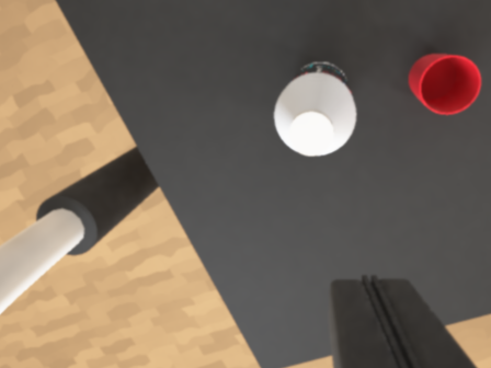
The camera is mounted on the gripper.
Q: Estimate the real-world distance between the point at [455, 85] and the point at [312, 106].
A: about 9in
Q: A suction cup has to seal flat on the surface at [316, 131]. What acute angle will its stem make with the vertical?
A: about 0 degrees
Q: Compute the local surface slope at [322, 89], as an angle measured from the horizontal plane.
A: about 64 degrees
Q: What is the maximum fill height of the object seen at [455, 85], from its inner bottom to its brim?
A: about 3in
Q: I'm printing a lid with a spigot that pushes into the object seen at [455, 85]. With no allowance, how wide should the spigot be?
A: about 2in
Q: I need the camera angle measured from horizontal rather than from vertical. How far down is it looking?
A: about 67 degrees
